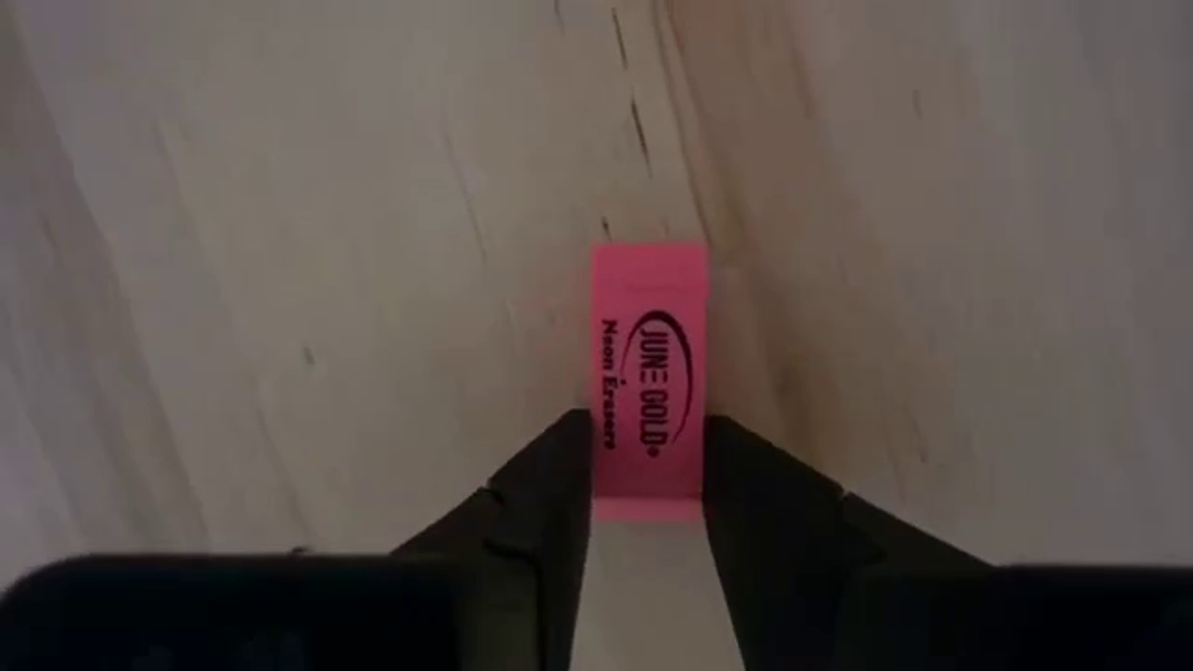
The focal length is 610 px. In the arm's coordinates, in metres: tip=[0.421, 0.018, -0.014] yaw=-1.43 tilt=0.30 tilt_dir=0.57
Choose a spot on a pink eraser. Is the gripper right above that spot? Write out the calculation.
Pink eraser: pixel (647, 276)
Spot straight below the gripper: (656, 445)
Error right in the image: about 0.000 m
Error up in the image: about 0.029 m
Image right, in the arm's axes = (cos(yaw), sin(yaw)) = (cos(-1.43), sin(-1.43)) = (0.140, -0.990)
Image up, in the arm's axes = (-sin(yaw), cos(yaw)) = (0.990, 0.140)
Move = error right * image right + error up * image up = 0.000 * (0.140, -0.990) + 0.029 * (0.990, 0.140) = (0.029, 0.004) m
Goal = tip + move = (0.421, 0.018) + (0.029, 0.004) = (0.450, 0.022) m
Length of the move = sqrt(0.029^2 + 0.004^2) = 0.029 m
Lined up (within 0.02 m)? 0.029 >= 0.02, so no
